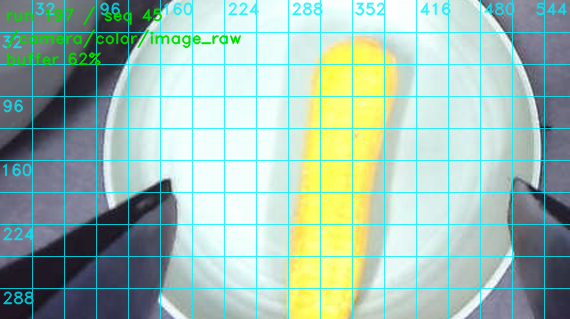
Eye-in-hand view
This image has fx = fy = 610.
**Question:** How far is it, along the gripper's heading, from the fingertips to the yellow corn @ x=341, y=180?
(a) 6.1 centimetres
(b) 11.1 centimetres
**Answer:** (b)

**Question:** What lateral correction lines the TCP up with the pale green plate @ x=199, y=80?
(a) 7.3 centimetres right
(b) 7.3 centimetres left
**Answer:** (b)

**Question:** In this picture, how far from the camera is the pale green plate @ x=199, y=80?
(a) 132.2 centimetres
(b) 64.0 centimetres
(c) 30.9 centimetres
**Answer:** (c)

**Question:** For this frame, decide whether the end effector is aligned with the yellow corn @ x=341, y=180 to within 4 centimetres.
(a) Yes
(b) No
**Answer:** (b)

